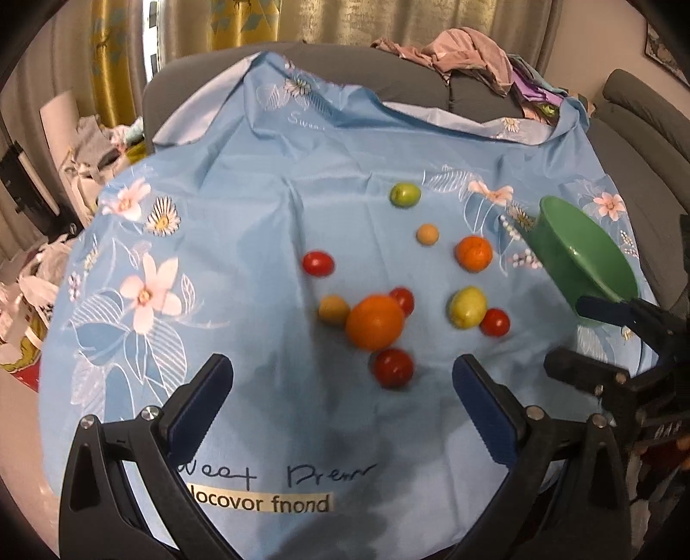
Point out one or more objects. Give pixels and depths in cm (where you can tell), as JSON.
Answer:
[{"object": "cherry tomato", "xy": [402, 300]}, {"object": "tan fruit", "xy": [333, 309], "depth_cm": 21.0}]

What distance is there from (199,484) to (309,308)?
16.1 cm

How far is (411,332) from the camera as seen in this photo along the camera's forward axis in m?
0.225

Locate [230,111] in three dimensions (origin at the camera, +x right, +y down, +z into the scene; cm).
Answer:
(-24.1, -35.4, 42.7)

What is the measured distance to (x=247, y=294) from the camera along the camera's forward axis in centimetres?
22.6

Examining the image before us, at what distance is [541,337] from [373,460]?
0.193m

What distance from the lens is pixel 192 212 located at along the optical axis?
0.275 metres

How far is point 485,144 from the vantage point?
55.8 centimetres

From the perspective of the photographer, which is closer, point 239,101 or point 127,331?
point 127,331

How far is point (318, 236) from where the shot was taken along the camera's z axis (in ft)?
0.940

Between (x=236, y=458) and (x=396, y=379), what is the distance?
12.9 cm

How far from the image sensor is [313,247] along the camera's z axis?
27.6cm

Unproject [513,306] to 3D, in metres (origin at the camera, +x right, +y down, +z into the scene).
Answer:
(0.185, 0.028, 0.250)

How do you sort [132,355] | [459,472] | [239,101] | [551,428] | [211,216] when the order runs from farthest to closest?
[239,101] > [211,216] > [132,355] > [459,472] > [551,428]

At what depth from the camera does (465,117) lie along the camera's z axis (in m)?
0.554

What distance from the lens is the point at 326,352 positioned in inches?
8.02

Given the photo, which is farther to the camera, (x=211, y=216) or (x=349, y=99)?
(x=349, y=99)

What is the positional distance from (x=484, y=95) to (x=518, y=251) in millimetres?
566
